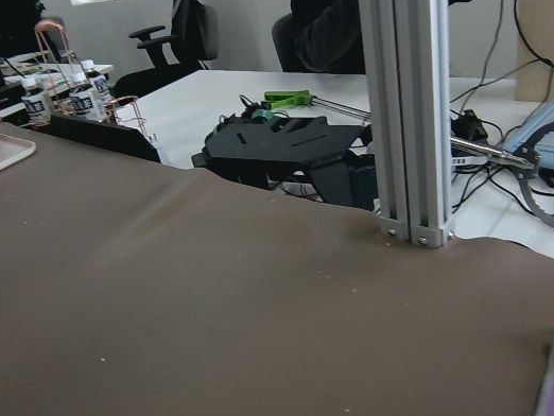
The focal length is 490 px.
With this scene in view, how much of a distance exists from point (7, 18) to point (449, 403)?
2083mm

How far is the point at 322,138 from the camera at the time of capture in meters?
0.71

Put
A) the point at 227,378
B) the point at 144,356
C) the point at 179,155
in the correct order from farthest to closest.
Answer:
the point at 179,155
the point at 144,356
the point at 227,378

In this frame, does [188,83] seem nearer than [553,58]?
No

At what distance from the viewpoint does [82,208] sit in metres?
0.73

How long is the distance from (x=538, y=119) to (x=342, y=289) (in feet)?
1.81

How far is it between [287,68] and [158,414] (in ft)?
4.31

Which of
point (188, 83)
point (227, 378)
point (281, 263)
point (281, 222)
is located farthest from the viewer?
point (188, 83)

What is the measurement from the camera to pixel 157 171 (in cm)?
78.2

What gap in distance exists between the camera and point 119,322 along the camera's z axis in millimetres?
491

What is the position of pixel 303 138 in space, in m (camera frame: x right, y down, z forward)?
(0.038, -0.103, 0.725)

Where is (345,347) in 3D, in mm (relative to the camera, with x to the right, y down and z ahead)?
(56, 114, 408)

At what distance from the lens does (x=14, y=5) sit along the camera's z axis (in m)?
1.80

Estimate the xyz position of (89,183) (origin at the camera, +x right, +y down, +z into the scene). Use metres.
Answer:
(-0.311, -0.041, 0.802)

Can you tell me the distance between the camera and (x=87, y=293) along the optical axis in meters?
0.54

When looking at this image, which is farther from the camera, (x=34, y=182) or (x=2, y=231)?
(x=34, y=182)

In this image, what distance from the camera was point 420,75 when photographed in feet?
1.32

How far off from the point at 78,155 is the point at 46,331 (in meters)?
0.50

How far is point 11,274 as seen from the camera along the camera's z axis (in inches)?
23.97

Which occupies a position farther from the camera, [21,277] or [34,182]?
[34,182]

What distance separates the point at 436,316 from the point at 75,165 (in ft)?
2.31

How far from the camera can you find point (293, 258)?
0.52m

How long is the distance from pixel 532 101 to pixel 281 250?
26.89 inches
